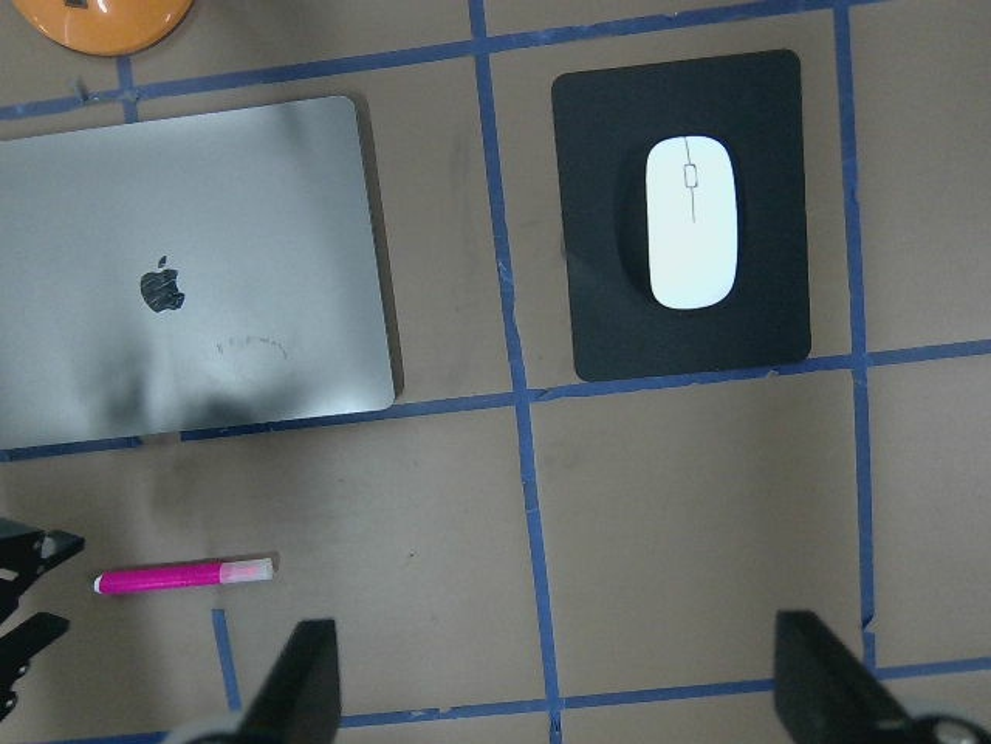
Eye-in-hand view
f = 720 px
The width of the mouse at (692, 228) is 6.0 centimetres.
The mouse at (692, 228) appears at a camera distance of 47.0 centimetres.
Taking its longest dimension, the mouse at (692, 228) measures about 11.4 centimetres.
